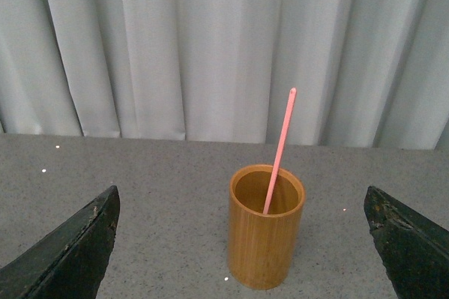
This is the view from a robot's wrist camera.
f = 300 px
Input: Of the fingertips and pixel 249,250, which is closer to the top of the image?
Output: the fingertips
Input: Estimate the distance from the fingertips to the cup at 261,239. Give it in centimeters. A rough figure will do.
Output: 24 cm
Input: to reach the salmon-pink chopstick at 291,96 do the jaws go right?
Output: yes
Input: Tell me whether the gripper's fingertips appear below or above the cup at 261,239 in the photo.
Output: above
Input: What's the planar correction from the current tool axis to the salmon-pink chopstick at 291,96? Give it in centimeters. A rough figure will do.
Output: right 8 cm, down 7 cm
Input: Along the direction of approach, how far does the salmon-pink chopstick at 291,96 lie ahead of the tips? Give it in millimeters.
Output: 236 mm
